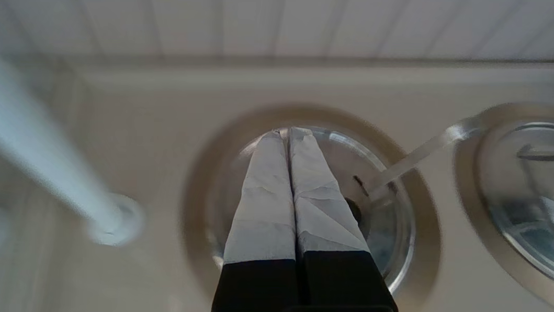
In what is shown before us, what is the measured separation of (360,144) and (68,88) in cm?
42.1

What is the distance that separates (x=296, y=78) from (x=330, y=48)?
0.06m

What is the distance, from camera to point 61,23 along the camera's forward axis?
0.42 metres

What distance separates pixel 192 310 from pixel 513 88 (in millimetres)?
568

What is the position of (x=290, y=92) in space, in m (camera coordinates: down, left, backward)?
(-0.095, -0.019, -0.512)

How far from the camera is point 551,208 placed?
0.46m

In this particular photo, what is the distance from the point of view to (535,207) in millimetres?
456

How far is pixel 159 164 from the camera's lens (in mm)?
434

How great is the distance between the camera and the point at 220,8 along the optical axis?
1.389 feet

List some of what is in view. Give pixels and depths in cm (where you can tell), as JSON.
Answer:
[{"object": "knob", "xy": [355, 210]}, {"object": "lid", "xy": [391, 230], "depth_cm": 42.7}]

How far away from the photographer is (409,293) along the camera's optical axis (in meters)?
0.39

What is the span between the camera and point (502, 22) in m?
0.49

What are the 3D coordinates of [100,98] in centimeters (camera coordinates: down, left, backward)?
(-8.4, 25.6, -47.6)

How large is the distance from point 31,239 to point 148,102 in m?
0.23

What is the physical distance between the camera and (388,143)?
1.589 ft
